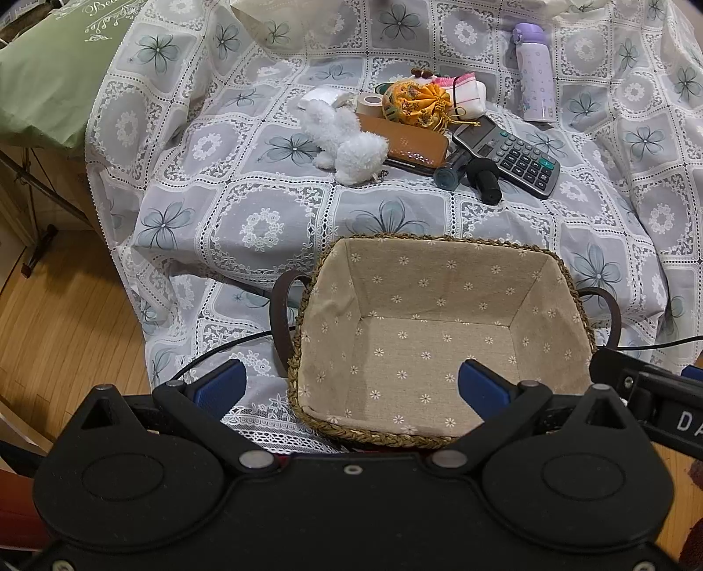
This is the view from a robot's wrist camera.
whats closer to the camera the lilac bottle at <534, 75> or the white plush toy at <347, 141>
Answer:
The white plush toy is nearer.
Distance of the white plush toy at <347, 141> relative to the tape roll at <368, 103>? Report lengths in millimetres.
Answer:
Somewhere around 153 mm.
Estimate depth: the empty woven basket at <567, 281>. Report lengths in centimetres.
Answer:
The empty woven basket at <567, 281> sits about 26.4 cm away.
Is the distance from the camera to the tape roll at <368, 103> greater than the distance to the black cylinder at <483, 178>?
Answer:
Yes
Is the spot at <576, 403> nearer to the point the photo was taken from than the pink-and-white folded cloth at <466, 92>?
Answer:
Yes
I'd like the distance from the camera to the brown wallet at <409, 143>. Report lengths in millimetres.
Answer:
I'd estimate 362 mm.
